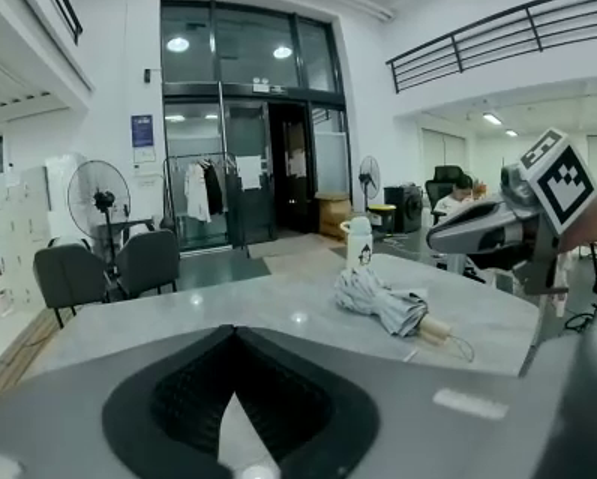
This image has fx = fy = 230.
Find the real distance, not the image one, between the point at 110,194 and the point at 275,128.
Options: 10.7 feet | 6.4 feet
10.7 feet
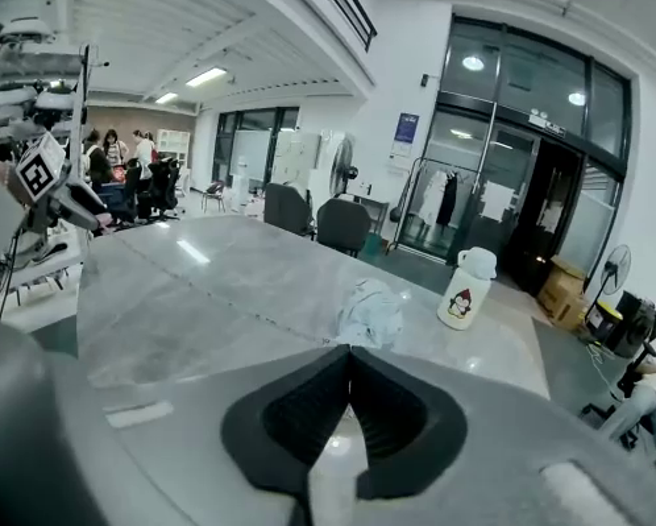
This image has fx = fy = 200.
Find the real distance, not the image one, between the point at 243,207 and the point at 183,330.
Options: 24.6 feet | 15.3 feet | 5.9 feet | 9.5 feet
15.3 feet
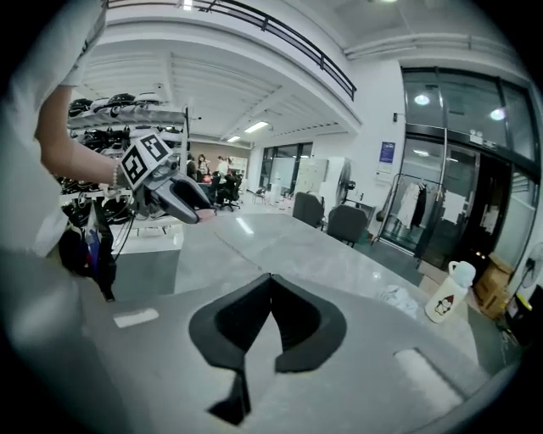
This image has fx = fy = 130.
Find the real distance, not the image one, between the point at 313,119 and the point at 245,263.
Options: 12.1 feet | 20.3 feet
12.1 feet
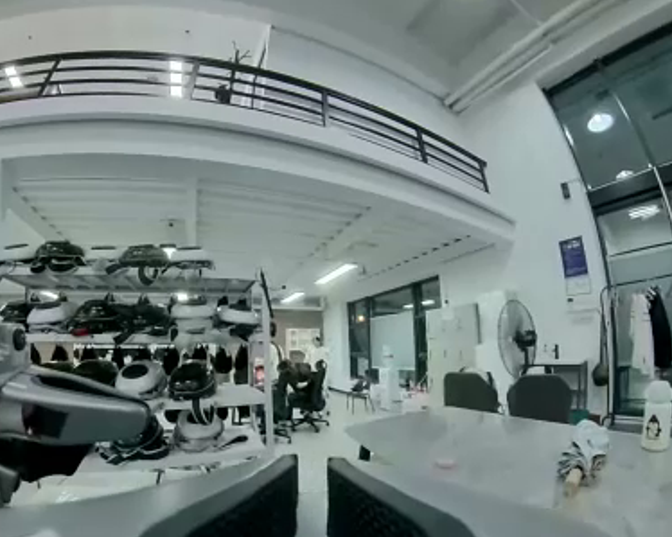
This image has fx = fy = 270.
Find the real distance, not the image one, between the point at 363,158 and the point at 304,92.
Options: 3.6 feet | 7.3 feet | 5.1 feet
3.6 feet
